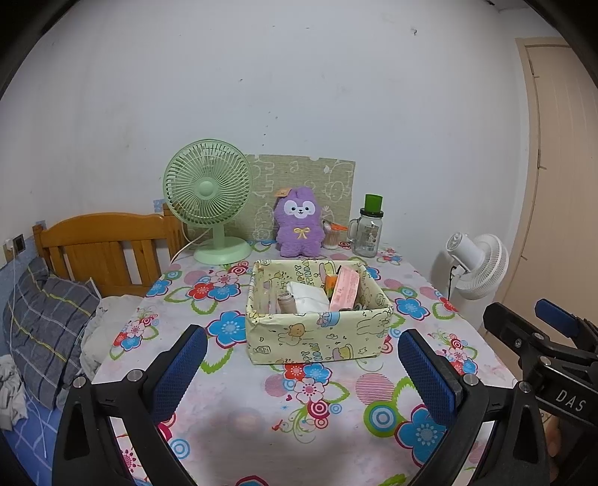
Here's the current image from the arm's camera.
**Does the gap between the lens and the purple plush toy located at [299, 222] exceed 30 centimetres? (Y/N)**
Y

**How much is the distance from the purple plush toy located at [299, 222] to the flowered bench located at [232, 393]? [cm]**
Approximately 48.6 centimetres

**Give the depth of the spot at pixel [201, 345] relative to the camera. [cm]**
Approximately 9.8 centimetres

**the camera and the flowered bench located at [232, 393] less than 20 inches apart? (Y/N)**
Y

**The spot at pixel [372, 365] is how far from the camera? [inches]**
Approximately 12.4 inches

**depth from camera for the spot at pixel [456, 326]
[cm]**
Approximately 39.0 centimetres

